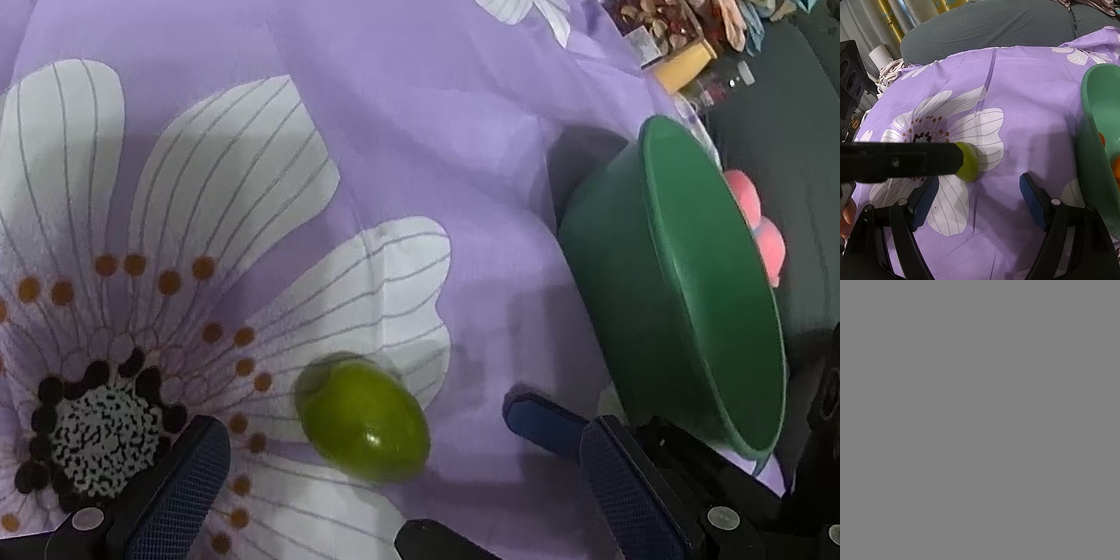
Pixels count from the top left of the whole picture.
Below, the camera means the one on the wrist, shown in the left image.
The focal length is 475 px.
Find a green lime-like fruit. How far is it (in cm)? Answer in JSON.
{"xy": [364, 421], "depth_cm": 12.9}
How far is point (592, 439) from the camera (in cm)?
10.3
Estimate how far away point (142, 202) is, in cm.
11.2
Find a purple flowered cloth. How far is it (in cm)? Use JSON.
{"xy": [273, 52], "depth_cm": 16.7}
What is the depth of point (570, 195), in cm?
25.6
